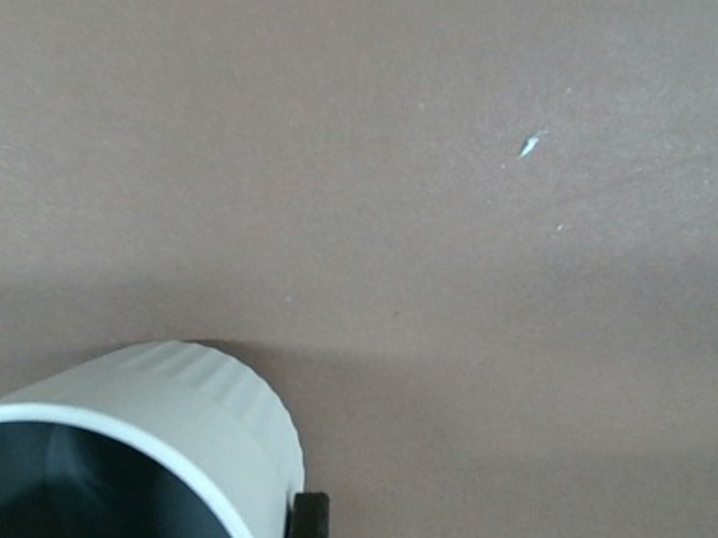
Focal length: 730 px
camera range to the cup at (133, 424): 12.3 centimetres
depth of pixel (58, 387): 14.3 centimetres
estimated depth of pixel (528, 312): 21.7 centimetres
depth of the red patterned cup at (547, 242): Can't see any red patterned cup
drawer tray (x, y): Not in this picture
